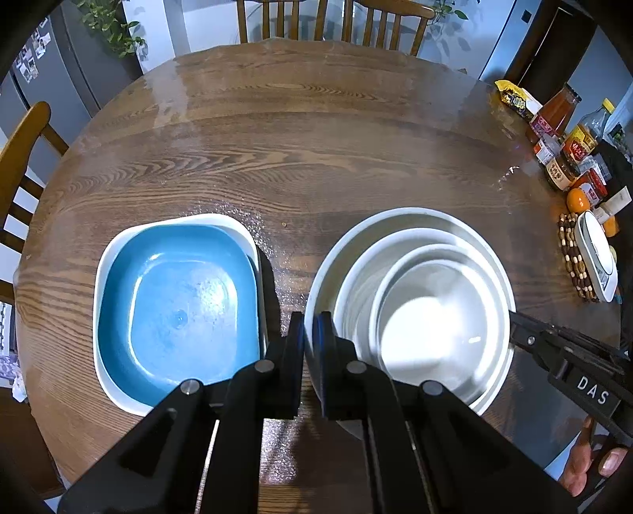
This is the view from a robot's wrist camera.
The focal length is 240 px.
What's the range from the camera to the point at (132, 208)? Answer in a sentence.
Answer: Along the camera's viewing axis, the point at (132, 208) is 19.6 cm out.
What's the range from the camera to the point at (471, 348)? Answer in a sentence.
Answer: Along the camera's viewing axis, the point at (471, 348) is 11.9 cm out.
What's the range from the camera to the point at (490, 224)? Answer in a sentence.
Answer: Along the camera's viewing axis, the point at (490, 224) is 22.2 cm out.
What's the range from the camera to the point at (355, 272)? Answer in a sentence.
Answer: Along the camera's viewing axis, the point at (355, 272) is 12.0 cm out.
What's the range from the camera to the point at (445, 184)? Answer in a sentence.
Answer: Along the camera's viewing axis, the point at (445, 184) is 23.5 cm out.
